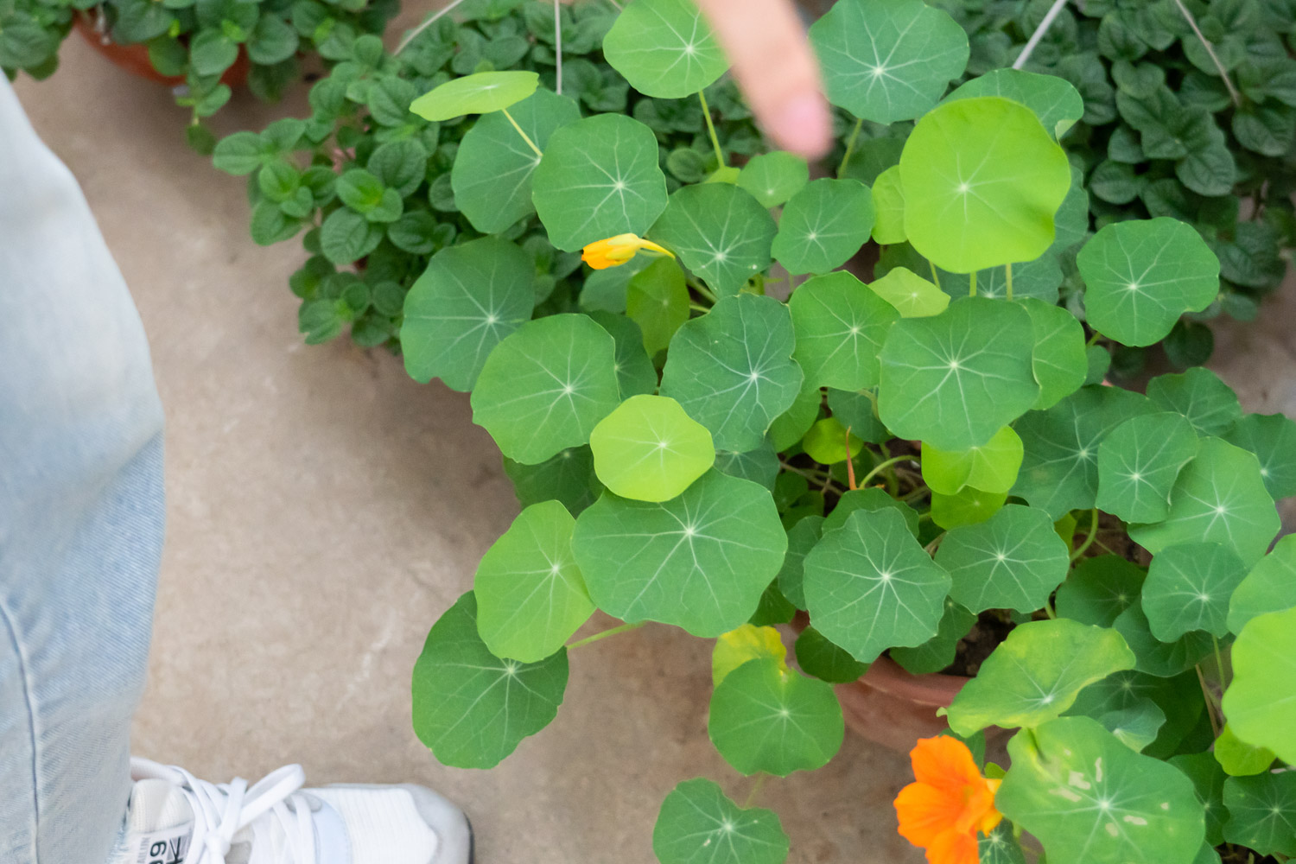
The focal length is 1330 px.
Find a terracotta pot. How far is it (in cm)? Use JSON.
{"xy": [142, 57], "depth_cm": 102.2}
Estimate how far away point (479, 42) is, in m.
0.84
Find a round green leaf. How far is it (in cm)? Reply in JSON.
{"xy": [682, 553], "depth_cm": 59.2}
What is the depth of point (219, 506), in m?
0.99
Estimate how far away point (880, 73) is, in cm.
63.3
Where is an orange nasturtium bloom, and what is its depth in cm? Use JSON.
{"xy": [617, 250], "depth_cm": 58.5}
